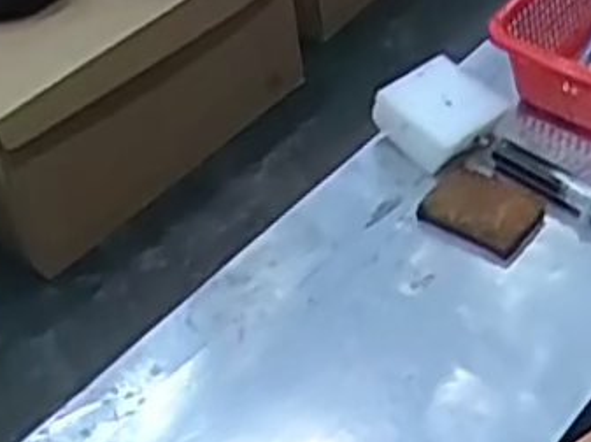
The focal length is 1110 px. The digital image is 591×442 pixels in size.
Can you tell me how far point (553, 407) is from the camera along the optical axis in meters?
0.603

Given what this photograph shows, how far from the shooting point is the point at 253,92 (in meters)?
0.808

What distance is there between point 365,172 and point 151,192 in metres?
0.150

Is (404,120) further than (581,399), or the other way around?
(404,120)

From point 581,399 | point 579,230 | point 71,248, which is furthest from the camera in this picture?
point 71,248

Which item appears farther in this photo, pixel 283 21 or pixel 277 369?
pixel 283 21

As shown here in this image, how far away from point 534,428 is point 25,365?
1.009 feet

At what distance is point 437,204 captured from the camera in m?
0.688

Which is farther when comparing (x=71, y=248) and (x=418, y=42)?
(x=418, y=42)

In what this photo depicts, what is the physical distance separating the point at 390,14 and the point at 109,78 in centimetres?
29.9

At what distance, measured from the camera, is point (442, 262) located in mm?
676

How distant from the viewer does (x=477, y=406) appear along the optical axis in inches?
24.03

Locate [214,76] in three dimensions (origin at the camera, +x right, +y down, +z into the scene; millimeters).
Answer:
(-55, -99, 765)

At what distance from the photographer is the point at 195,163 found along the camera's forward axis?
2.579 feet

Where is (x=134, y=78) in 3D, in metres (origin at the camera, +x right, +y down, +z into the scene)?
(-0.101, -0.090, 0.703)

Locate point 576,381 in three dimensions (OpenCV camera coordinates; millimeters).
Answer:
(155, 89, 609)

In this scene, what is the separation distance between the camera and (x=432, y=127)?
0.722 metres

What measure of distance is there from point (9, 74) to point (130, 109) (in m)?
0.087

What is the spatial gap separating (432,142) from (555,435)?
0.710ft

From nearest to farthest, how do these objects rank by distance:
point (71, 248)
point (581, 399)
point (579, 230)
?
point (581, 399) → point (579, 230) → point (71, 248)

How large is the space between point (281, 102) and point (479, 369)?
0.976 ft

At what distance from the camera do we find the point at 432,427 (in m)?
0.604

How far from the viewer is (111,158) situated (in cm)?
72.5
